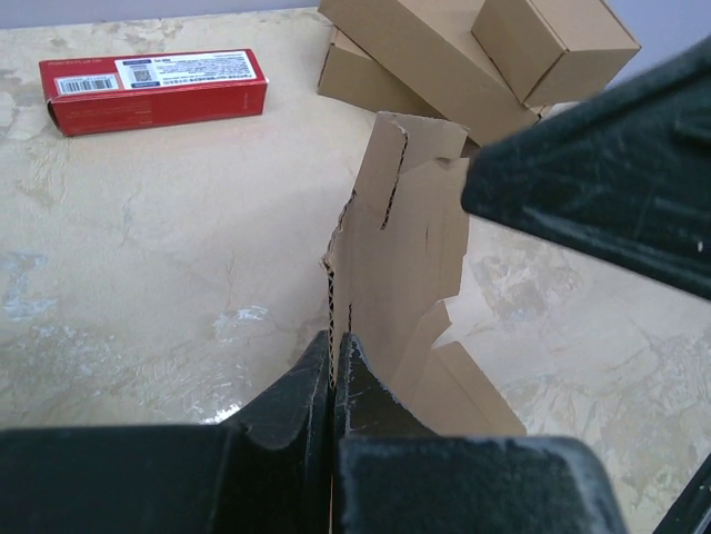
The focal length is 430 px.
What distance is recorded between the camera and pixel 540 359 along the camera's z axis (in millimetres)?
435

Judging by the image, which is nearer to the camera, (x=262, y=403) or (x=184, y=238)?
(x=262, y=403)

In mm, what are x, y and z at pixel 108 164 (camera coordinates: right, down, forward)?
(-224, -93, 377)

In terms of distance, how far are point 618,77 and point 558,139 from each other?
744 mm

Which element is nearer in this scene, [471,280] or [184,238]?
[184,238]

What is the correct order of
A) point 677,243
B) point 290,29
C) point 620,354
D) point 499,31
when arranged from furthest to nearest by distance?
point 290,29 → point 620,354 → point 499,31 → point 677,243

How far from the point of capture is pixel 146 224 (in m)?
0.36

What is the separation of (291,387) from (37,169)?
1.247ft

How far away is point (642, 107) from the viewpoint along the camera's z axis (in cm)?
6.9

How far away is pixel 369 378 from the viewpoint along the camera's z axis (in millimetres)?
100

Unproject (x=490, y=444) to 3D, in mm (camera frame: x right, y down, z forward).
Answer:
(10, 13, 33)

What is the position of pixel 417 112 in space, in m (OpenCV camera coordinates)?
(0.065, -0.186, 0.511)

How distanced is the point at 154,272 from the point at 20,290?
0.09 metres

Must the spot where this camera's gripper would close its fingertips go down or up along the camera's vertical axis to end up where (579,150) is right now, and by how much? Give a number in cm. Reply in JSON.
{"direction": "up", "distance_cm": 4.5}

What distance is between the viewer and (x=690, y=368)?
19.65 inches

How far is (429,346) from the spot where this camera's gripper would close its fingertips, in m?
0.25

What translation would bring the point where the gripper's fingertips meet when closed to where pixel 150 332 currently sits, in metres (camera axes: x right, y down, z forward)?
(-0.154, 0.022, 0.180)

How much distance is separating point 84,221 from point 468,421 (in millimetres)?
359

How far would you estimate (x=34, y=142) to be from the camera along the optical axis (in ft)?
1.20

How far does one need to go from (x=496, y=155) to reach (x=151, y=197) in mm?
365

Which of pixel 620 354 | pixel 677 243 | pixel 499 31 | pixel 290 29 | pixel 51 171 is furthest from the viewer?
pixel 290 29

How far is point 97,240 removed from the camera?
1.133ft

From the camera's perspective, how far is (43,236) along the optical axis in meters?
0.33

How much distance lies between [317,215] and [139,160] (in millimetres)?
168

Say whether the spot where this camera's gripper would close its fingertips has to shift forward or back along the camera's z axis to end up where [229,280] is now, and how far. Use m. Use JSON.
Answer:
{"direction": "forward", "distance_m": 0.219}

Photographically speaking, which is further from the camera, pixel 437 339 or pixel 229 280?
pixel 437 339

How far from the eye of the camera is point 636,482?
0.41 m
